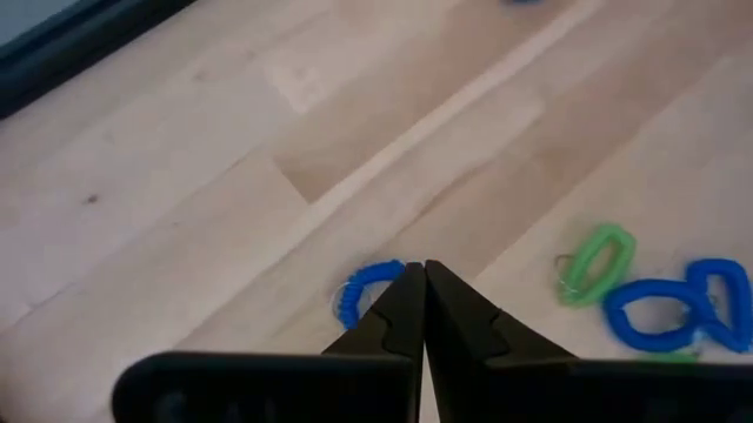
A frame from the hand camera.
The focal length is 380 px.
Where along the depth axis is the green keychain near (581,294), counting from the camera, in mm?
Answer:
Maybe 231mm.
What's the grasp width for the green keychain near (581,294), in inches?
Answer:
Close to 1.2in.
